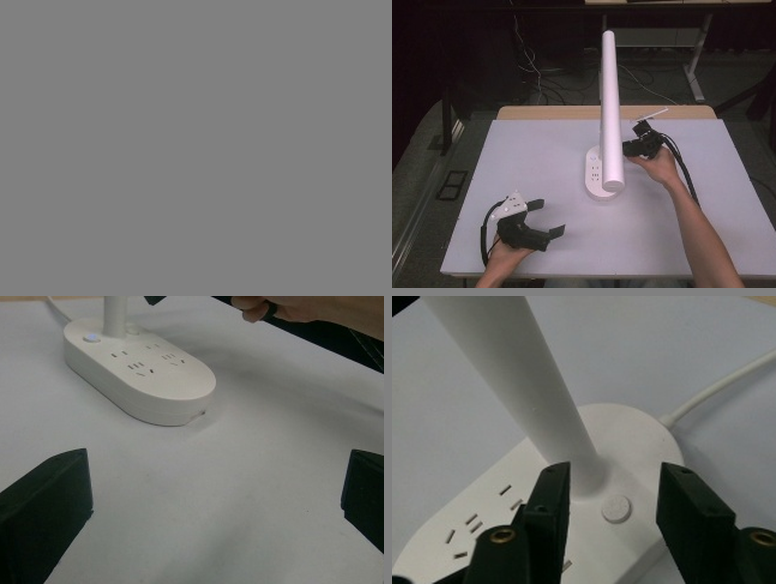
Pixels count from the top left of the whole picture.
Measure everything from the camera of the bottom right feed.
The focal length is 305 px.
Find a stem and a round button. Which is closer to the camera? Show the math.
Stem: pixel (512, 373), depth ≈ 8.6 cm
Round button: pixel (614, 507), depth ≈ 14.4 cm
Depths: 8.6 < 14.4
Closer: stem
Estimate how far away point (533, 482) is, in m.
0.166
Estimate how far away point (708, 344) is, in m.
0.217
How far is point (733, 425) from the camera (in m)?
0.183
